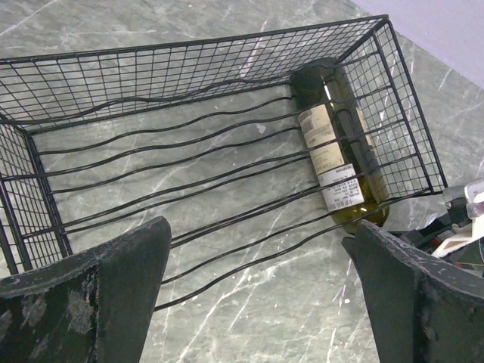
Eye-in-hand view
- If the image is split into two equal columns numbered 0 and 1 from the left, which holds the bottle at pixel 337,151, column 0 or column 1?
- Column 1.
- With columns numbered from the right edge, is the column shift that would bring the bottle at pixel 337,151 to the centre negative or positive?
- Positive.
